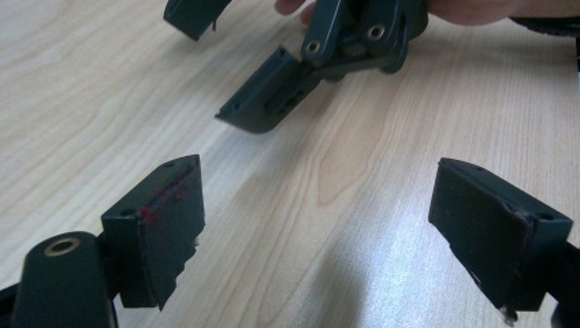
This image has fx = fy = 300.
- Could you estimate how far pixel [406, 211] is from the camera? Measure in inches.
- Roughly 5.7 inches.
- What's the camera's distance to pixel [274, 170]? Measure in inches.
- Roughly 6.0 inches.
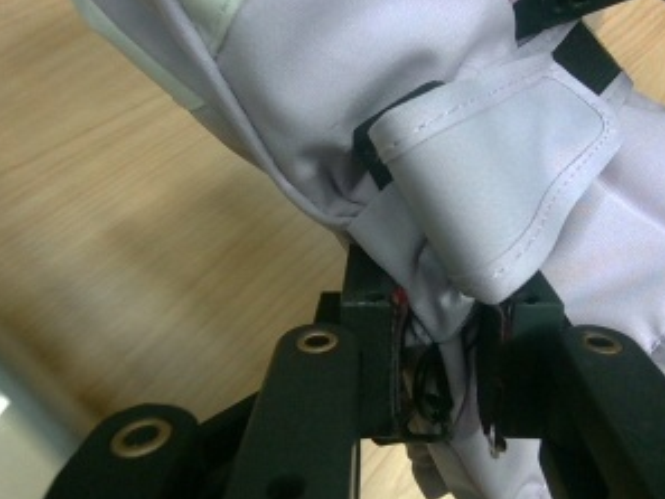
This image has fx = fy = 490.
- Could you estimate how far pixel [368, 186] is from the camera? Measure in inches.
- Roughly 3.4 inches.
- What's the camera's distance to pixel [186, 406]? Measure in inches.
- Roughly 8.0 inches.
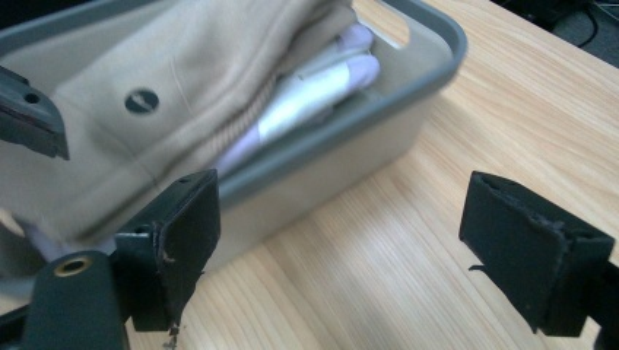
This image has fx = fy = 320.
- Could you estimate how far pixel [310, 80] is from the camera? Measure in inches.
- Roughly 7.6 inches.
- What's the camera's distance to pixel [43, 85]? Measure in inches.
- Roughly 8.9 inches.
